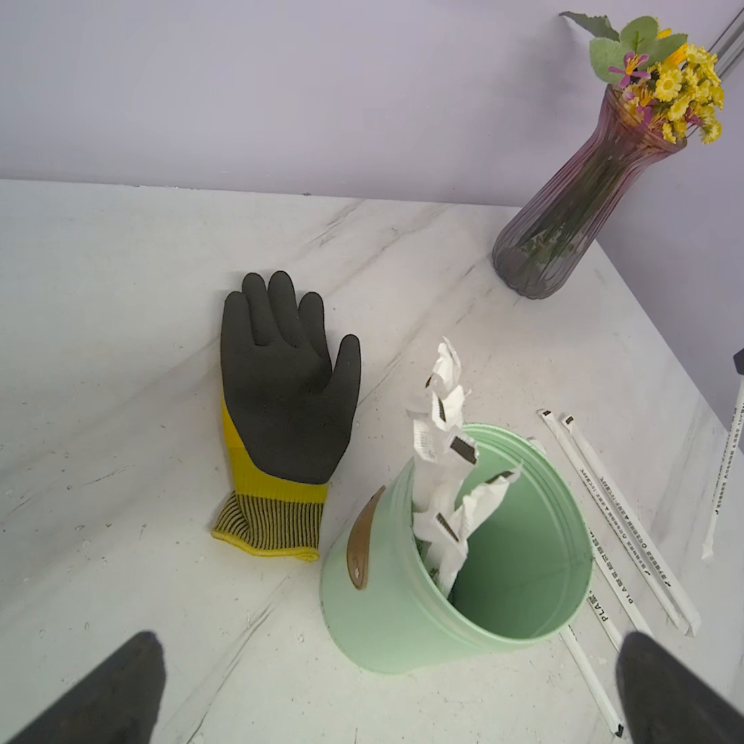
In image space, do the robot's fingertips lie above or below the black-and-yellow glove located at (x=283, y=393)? Below.
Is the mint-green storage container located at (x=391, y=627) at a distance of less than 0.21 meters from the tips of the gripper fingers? Yes.
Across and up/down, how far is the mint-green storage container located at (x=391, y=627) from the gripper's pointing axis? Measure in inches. 0.1 inches left, then 4.7 inches down.
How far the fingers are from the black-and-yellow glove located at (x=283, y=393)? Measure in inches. Approx. 11.6 inches.
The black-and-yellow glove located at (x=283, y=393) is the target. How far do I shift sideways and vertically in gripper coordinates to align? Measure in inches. 3.6 inches left, then 2.9 inches down.
